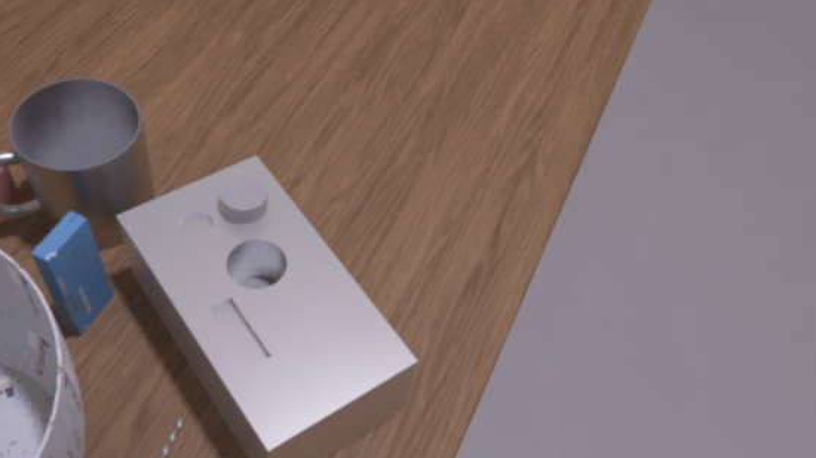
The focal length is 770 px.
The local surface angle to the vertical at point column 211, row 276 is 90°.
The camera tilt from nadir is 38°.
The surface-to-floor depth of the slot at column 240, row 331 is 0.6 cm.
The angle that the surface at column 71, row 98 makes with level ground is 90°.
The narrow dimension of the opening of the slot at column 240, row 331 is 1.5 cm.
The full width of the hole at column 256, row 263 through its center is 3.8 cm.
